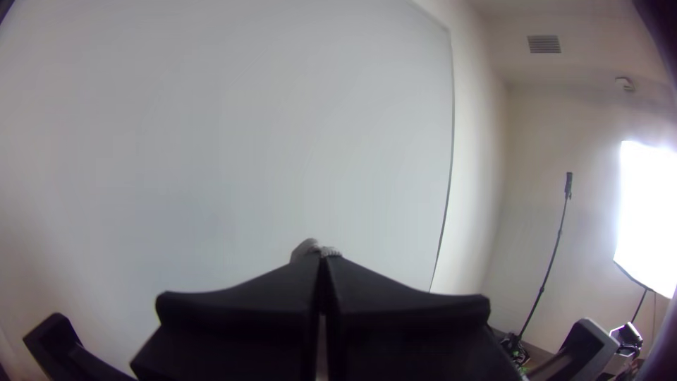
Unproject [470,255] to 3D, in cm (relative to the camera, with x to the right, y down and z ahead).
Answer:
(90.1, 36.8, 124.9)

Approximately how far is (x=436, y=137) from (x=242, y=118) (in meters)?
0.739

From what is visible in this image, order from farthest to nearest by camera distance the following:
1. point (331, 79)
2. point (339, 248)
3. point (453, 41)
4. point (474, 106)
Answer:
point (474, 106)
point (453, 41)
point (339, 248)
point (331, 79)

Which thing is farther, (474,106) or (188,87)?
(474,106)

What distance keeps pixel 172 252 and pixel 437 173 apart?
0.942m

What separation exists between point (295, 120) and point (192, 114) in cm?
23.9

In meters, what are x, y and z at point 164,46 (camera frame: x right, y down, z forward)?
(-0.336, -0.319, 0.368)

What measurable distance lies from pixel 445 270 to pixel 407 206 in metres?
0.548

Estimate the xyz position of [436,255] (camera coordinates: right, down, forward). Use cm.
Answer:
(53.1, 27.6, 100.9)

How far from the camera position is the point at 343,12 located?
1.887ft

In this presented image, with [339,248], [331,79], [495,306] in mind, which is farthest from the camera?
[495,306]

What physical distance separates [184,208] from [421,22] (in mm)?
1064

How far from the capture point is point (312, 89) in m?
0.572

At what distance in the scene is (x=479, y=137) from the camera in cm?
110.7

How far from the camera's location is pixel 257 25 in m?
0.466

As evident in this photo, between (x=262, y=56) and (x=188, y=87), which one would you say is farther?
(x=262, y=56)

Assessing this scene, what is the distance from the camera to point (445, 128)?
90.7 cm

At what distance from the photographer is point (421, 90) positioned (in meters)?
0.796

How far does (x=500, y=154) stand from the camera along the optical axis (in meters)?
1.329

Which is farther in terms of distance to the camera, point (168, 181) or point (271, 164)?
point (271, 164)

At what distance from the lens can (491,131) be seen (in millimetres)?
1194

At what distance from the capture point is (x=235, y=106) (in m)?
0.481

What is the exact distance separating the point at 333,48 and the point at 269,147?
0.333 metres
